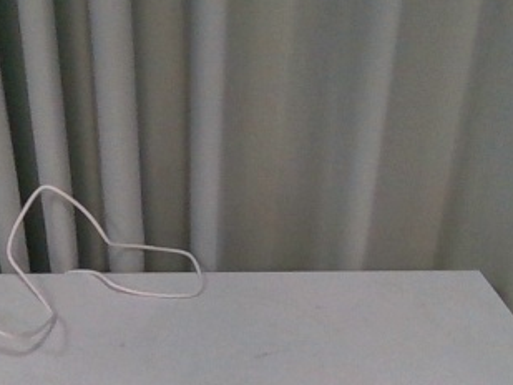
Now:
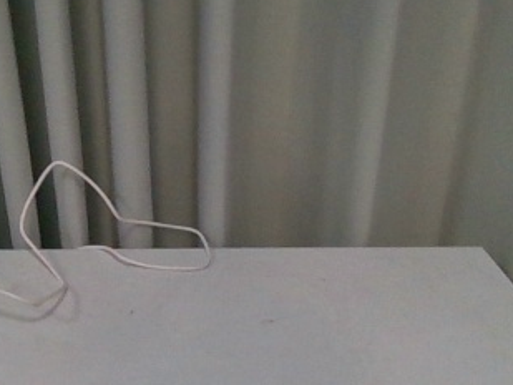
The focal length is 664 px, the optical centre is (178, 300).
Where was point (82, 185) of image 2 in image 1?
[70, 208]
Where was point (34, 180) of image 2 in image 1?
[21, 202]
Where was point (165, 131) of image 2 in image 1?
[156, 152]
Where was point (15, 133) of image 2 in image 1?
[1, 155]
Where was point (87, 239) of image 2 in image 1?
[76, 263]
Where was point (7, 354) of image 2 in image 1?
out of view
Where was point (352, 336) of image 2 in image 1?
[348, 370]
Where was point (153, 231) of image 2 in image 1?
[144, 254]
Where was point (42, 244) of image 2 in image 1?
[30, 268]
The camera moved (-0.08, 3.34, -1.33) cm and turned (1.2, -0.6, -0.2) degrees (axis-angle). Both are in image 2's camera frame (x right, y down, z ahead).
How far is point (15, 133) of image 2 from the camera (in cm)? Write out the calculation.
Same point in image 1: (1, 155)
Lens distortion: small
With the camera's turn undone = (1, 155) rotated by (-1.2, 0.6, 0.2) degrees = (10, 169)
Parallax in y = 169 - 133 = 36 px
Pixels from centre = 169 - 300 = -131 px
Depth = (focal length * move down - pixels from centre * move ahead) / parallax = (664 * 3.34 - (-131) * (-1.33)) / 36 = (2217.76 - 174.23) / 36 = 2043.53 / 36 = 56.8 cm
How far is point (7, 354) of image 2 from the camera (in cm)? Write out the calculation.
Same point in image 1: out of view, so can't triangulate
Depth: about 46.3 cm
